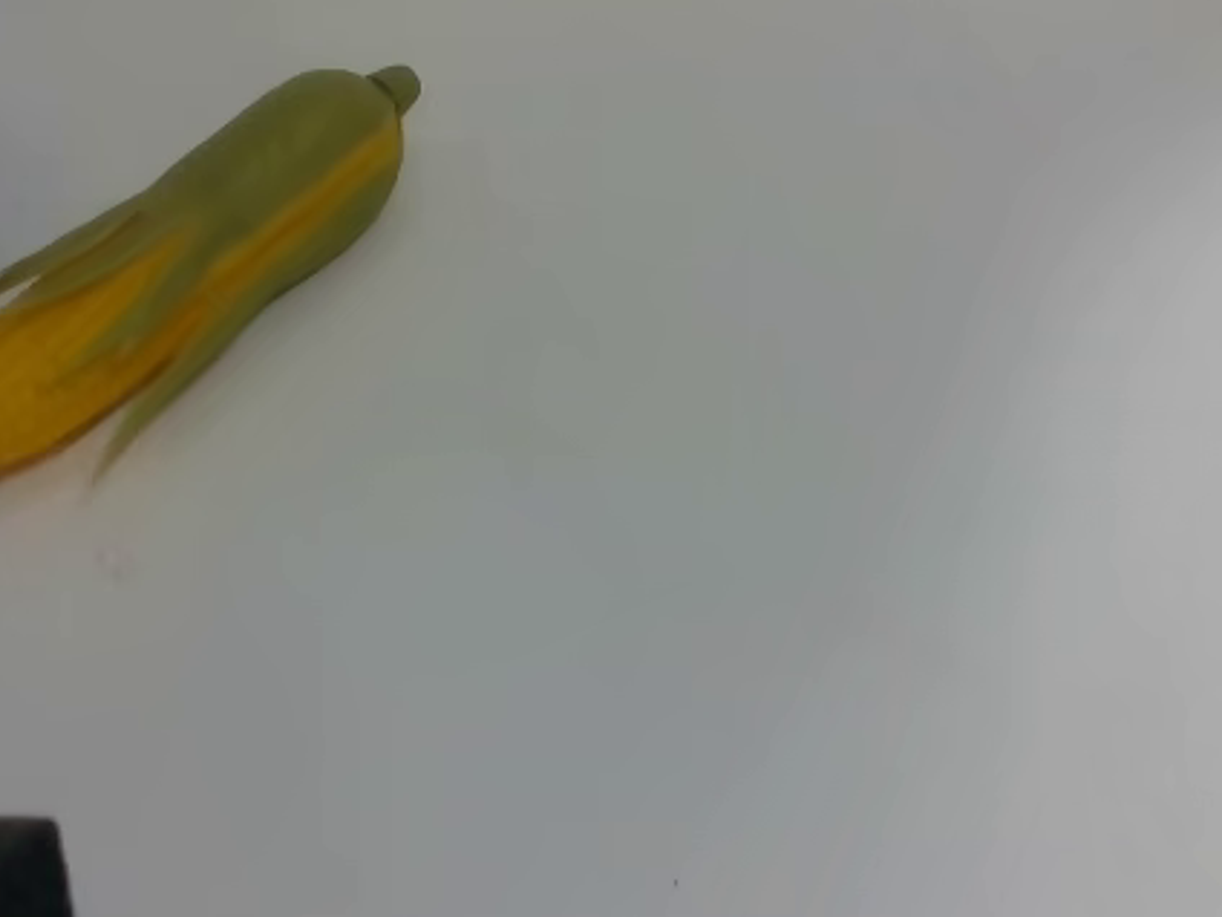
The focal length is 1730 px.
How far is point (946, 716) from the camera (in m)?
0.443
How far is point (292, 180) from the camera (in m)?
0.503
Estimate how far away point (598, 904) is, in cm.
40.9
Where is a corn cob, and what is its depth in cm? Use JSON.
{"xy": [145, 295], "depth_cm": 48.1}
